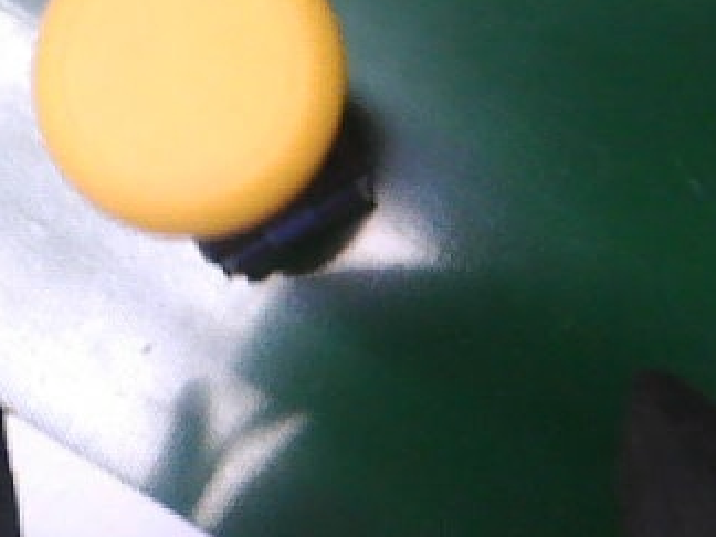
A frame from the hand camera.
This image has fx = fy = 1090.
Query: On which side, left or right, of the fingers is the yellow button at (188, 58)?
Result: left
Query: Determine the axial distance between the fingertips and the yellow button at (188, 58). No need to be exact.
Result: 15 millimeters
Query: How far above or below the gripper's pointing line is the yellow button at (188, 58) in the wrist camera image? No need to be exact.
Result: 42 millimeters up
